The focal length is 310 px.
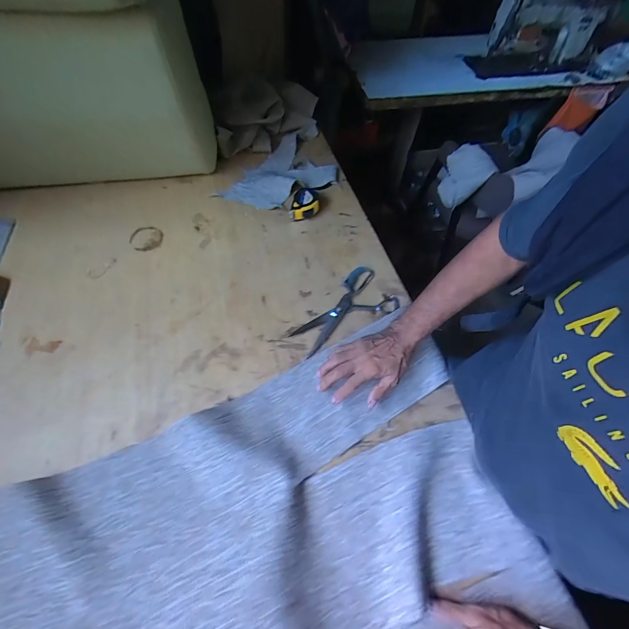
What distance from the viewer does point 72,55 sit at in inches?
19.90

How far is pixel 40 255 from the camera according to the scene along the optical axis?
0.654 meters

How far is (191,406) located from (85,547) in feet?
0.726

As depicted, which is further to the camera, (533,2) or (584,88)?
(584,88)

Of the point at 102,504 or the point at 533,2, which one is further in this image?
the point at 533,2

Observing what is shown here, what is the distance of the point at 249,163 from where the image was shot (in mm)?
884

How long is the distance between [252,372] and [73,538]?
1.091ft

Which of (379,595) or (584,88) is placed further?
(584,88)

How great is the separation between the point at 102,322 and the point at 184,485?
36.2cm

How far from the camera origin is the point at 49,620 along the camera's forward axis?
1.293 ft

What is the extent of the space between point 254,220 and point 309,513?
0.633 metres

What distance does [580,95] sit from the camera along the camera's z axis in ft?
4.347

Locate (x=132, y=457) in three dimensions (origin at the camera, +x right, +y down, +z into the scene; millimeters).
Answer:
(-291, 229, 496)

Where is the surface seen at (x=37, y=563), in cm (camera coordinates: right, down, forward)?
(-37.5, 33.7, 42.0)

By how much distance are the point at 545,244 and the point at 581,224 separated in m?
0.038

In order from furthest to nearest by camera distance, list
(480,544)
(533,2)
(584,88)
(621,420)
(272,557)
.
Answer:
1. (584,88)
2. (533,2)
3. (480,544)
4. (272,557)
5. (621,420)

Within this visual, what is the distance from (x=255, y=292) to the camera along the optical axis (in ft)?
2.197

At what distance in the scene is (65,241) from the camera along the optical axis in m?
0.684

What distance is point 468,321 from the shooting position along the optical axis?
0.416 m

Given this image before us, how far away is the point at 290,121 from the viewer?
0.914 meters

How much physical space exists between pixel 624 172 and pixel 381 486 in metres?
0.470

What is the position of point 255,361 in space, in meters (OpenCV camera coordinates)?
(-0.112, 0.088, 0.582)

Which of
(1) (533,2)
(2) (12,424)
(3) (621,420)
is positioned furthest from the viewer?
(1) (533,2)
